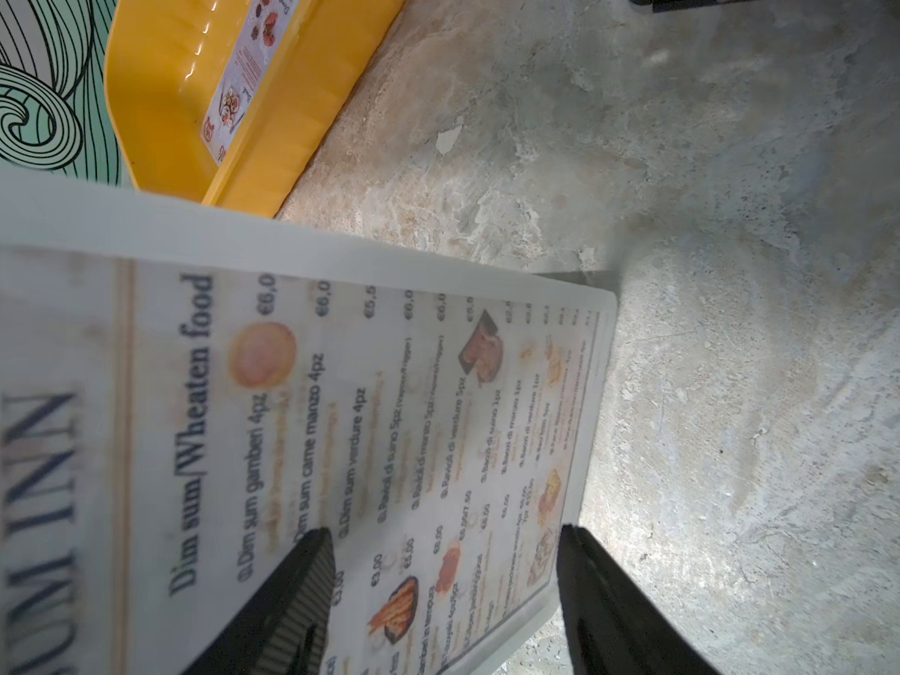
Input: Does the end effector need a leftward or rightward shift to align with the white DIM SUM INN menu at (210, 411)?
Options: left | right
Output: left
